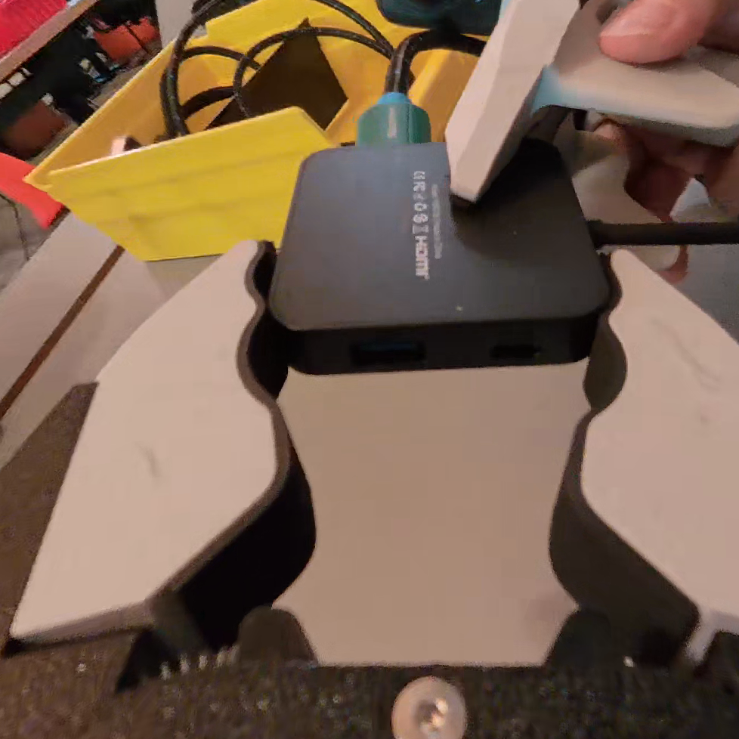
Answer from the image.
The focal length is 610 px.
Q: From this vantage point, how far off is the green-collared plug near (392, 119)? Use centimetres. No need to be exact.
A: 15cm
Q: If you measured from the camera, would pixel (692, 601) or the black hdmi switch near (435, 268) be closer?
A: Pixel (692, 601)
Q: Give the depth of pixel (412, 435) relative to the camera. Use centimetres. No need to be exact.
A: 27cm
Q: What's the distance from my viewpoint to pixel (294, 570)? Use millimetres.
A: 82mm
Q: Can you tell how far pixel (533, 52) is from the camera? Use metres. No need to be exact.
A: 0.12m
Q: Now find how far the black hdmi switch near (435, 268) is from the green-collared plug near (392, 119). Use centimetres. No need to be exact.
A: 6cm
